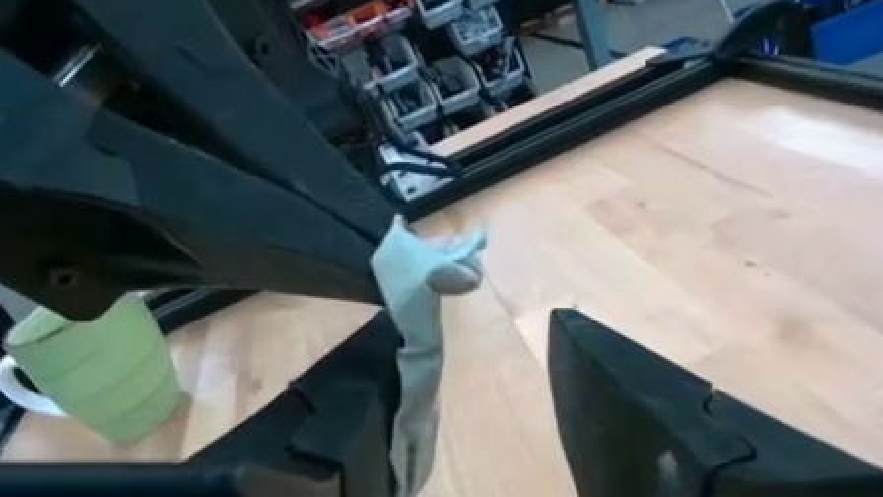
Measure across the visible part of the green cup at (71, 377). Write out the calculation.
Physical span: about 12.4 cm
Endpoints: (0, 389), (169, 362)
Span in pixels = sqrt((169 - 0)^2 + (389 - 362)^2) = 171 px
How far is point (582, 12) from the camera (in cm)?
237.8
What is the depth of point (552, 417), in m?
0.321
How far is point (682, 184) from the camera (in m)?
0.464
